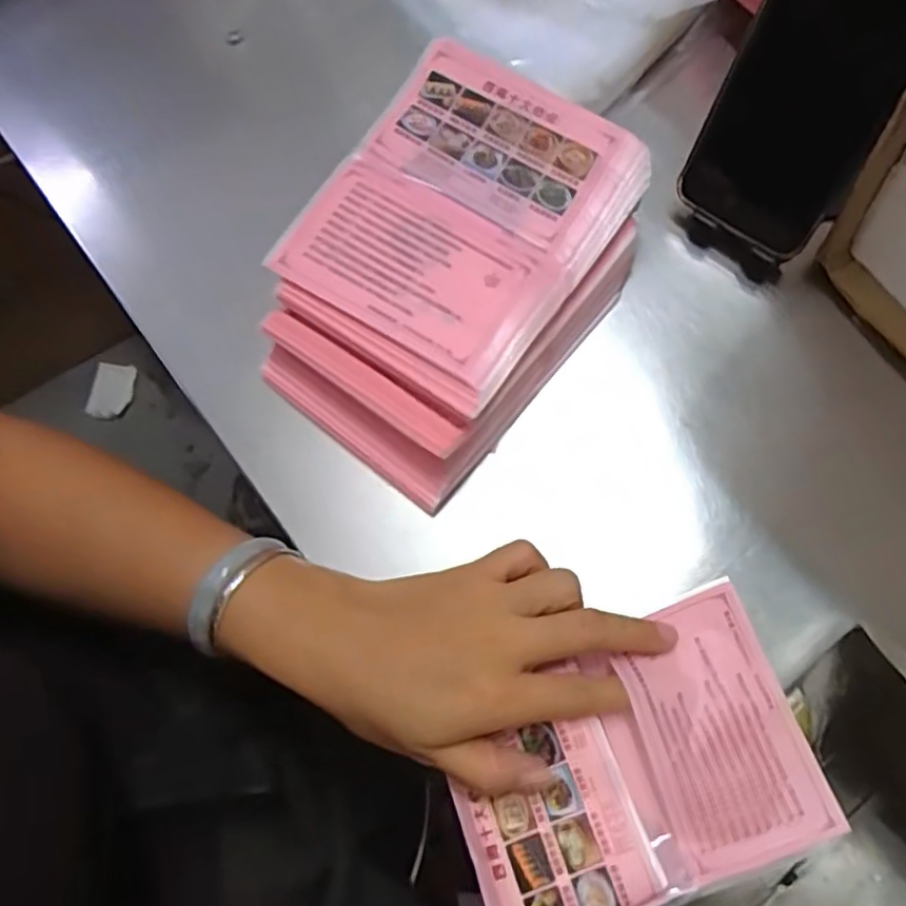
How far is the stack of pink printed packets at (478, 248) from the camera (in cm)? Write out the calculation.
Opposite edges: (577, 104), (323, 430)
True span: about 21.7 cm
Apparent span = sqrt((577 - 323)^2 + (430 - 104)^2) = 413 px
Focal length: about 680 px
Depth = focal length * true span / apparent span = 680 * 21.7 / 413 = 35.7 cm
